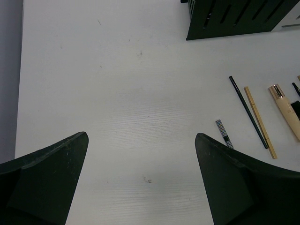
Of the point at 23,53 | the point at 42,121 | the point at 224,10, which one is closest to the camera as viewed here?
the point at 224,10

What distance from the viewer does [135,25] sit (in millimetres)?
429

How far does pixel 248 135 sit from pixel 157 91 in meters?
0.205

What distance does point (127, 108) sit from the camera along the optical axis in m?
0.392

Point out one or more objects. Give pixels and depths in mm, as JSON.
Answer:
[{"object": "shiny gold cap", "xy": [277, 91], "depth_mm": 362}, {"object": "thin black pencil", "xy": [248, 113], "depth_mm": 370}, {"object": "tan pencil", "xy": [260, 123], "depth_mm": 364}]

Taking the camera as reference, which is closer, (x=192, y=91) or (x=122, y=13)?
(x=192, y=91)

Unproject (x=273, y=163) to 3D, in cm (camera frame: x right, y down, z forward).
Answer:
(24.3, 9.2, 35.0)

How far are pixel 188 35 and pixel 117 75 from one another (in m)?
0.176

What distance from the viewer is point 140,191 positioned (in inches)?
14.13

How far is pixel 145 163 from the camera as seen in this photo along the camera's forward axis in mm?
368

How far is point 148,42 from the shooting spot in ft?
1.373

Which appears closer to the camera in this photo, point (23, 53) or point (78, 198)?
point (78, 198)

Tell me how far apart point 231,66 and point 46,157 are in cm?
40.2

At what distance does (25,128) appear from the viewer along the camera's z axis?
40.0 cm

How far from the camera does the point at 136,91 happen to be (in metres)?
0.398

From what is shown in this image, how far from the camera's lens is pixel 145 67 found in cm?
40.7

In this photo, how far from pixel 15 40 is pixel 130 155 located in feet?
1.341

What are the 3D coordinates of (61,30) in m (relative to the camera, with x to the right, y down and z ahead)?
(-0.211, -0.207, 0.441)
